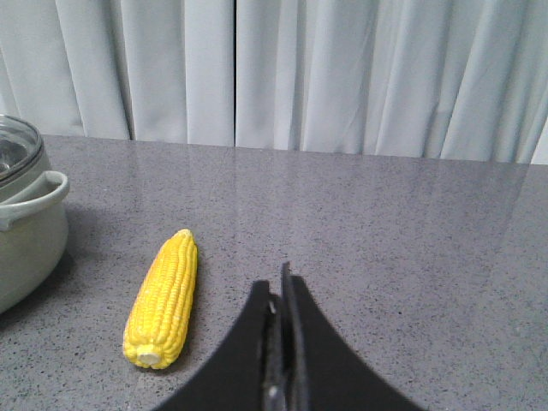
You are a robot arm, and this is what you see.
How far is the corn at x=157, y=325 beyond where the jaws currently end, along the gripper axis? Roughly 18.9 centimeters ahead of the tips.
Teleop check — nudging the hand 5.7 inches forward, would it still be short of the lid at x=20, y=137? Yes.
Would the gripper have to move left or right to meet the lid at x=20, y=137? Should be left.
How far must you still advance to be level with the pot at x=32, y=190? 25.9 centimeters more.
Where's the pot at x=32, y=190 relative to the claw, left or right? Easy: left.
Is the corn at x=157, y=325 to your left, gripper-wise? Yes.
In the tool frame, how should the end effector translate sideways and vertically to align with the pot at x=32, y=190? You'd move 21.9 centimeters left and 5.9 centimeters down.
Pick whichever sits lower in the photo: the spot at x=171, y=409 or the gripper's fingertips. The spot at x=171, y=409 is lower in the photo.
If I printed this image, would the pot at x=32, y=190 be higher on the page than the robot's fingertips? Yes.
